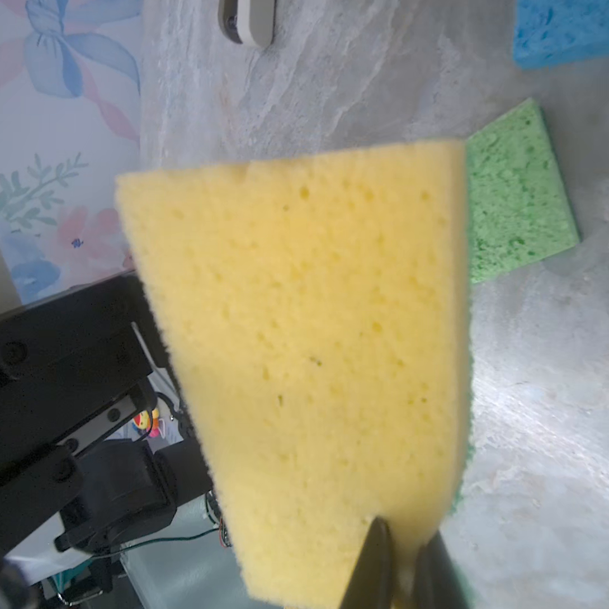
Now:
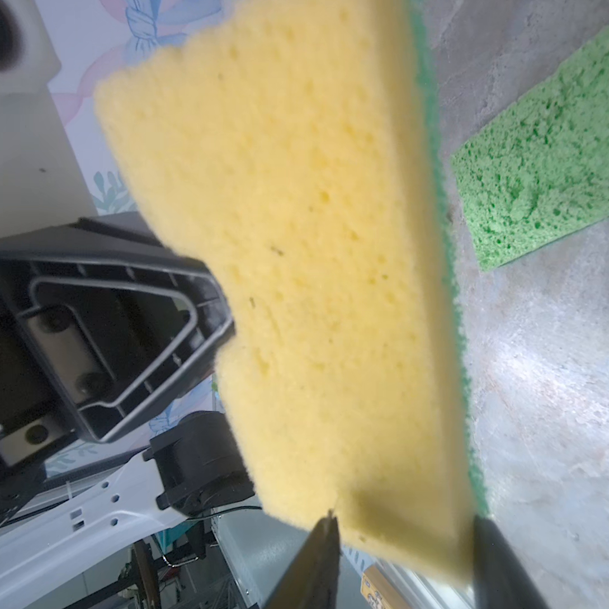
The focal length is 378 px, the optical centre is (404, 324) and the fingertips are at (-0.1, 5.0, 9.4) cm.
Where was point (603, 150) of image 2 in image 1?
[489, 223]
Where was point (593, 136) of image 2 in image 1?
[482, 210]
